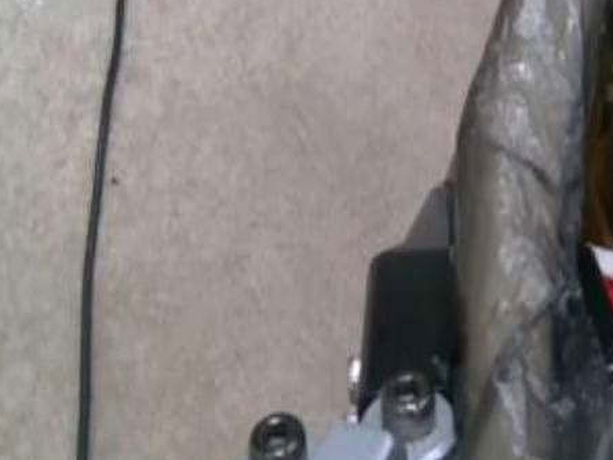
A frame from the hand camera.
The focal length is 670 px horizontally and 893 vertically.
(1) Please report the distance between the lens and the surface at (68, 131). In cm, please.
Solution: roughly 49.7 cm
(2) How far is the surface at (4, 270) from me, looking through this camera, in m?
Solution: roughly 0.455 m
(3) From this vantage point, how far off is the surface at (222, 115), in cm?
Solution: roughly 49.8 cm
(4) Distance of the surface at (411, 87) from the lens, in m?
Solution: roughly 0.501 m
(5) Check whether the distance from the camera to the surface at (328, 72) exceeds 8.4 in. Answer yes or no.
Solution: yes
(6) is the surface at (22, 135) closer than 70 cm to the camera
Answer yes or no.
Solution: yes
